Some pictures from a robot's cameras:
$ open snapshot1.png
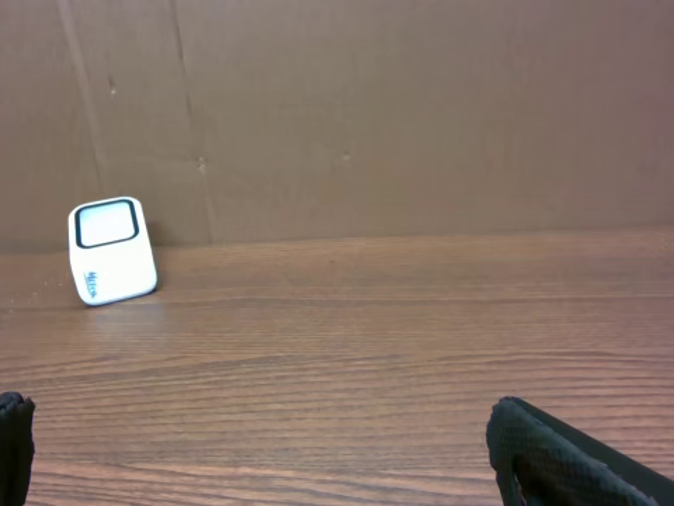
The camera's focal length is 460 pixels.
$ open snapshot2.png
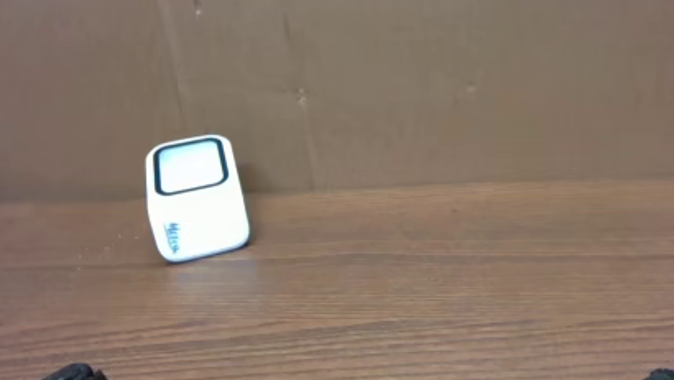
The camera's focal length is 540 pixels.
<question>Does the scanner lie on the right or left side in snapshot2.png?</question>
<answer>left</answer>
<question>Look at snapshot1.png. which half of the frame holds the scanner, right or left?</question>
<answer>left</answer>
